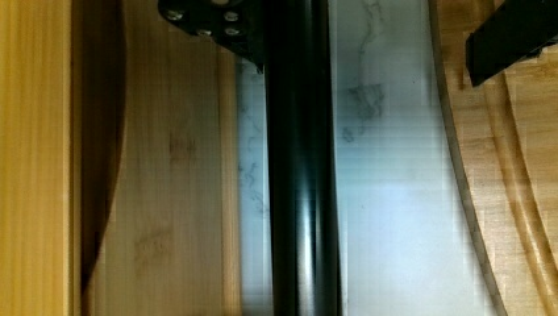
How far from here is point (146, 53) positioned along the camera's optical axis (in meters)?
0.136

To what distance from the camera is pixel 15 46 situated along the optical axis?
3.82 inches

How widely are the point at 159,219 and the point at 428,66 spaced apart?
0.482 ft

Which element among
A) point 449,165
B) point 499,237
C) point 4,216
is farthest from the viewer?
point 449,165

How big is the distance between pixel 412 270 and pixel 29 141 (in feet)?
0.561

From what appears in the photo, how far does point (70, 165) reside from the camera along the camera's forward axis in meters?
0.094

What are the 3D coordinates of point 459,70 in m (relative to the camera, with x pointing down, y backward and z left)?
(-0.038, -0.186, -0.080)

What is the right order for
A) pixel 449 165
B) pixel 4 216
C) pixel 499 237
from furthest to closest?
pixel 449 165, pixel 499 237, pixel 4 216

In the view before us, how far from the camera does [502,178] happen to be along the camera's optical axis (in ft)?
0.587

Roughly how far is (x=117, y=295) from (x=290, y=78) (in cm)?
8.0

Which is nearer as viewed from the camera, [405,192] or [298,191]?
[298,191]

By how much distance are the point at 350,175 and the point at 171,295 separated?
0.105 meters

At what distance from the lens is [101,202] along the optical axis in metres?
0.107

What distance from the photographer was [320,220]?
4.86 inches

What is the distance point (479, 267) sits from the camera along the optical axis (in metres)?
0.193

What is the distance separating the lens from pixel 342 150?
0.210 m

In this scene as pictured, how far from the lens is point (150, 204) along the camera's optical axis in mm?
134

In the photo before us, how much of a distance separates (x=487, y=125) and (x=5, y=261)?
18.2 centimetres

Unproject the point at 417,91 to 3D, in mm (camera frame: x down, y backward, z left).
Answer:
(-31, -204, -66)

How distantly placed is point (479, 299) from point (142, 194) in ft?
0.527

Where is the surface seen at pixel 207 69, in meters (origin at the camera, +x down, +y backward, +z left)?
(-0.038, -0.185, 0.035)

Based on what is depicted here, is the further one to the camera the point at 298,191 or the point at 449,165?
the point at 449,165

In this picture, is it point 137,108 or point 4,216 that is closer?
point 4,216
